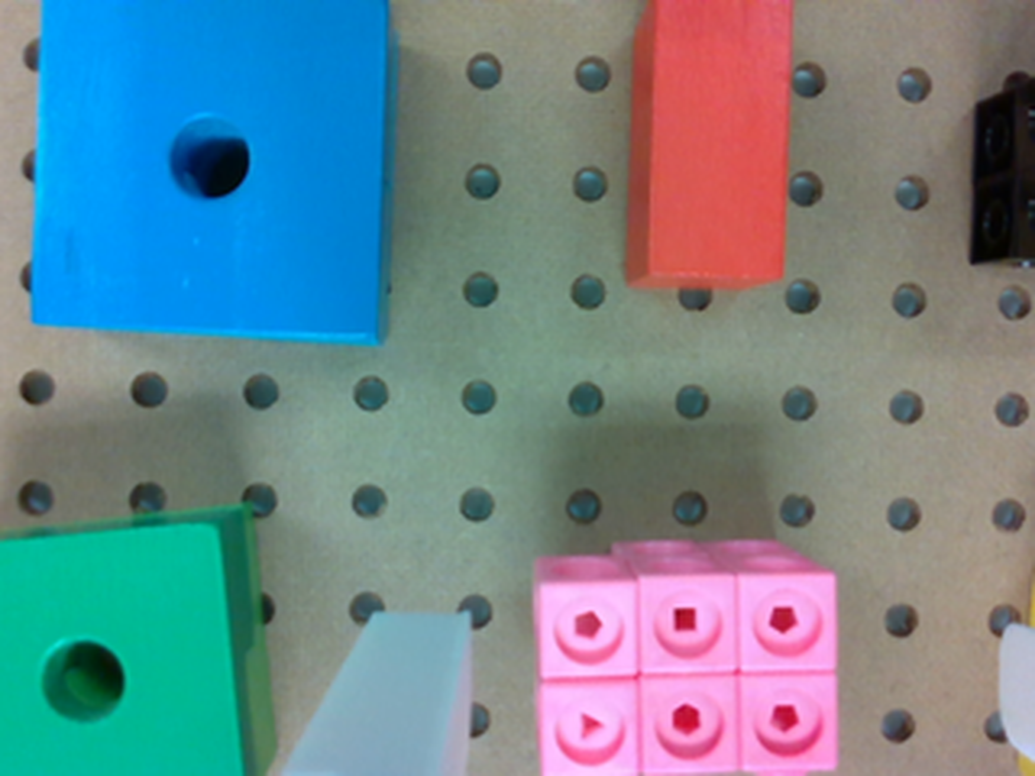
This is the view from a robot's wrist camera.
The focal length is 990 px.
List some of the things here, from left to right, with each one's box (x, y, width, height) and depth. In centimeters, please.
1. green block with hole: [0, 504, 275, 272]; 20.1 cm
2. blue block with hole: [32, 0, 366, 346]; 21.7 cm
3. pink cube block: [534, 556, 103, 123]; 19.5 cm
4. pink cube block: [537, 679, 103, 97]; 19.9 cm
5. pink cube block: [611, 540, 94, 19]; 22.6 cm
6. red rectangular block: [627, 0, 165, 288]; 20.4 cm
7. pink cube block: [627, 553, 110, 123]; 19.7 cm
8. pink cube block: [640, 676, 101, 100]; 20.2 cm
9. pink cube block: [708, 543, 130, 130]; 19.7 cm
10. pink cube block: [741, 673, 97, 100]; 20.4 cm
11. black toy brick: [970, 74, 65, 191]; 22.5 cm

